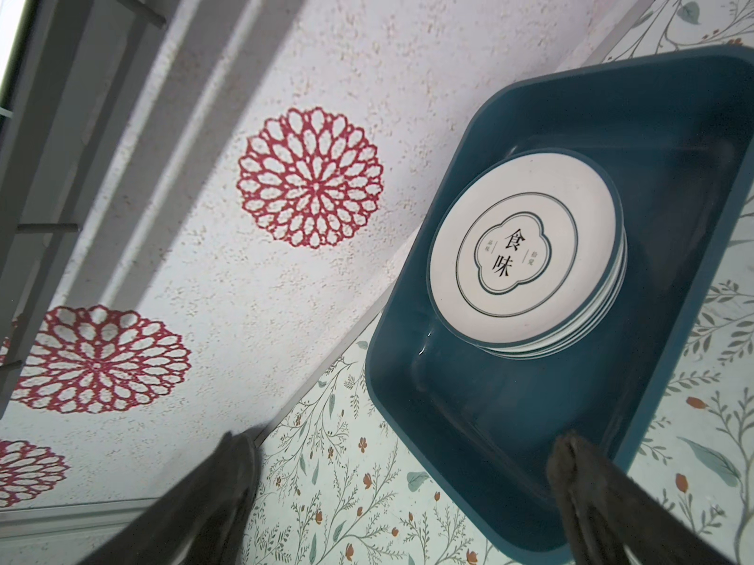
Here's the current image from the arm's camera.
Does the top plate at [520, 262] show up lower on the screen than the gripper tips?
No
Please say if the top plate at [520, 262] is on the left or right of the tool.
Right
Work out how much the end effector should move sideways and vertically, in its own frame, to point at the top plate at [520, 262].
0.105 m right; 0.033 m down
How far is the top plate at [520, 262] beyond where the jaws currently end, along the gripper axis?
Approx. 0.201 m
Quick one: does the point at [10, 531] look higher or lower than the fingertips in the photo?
Lower
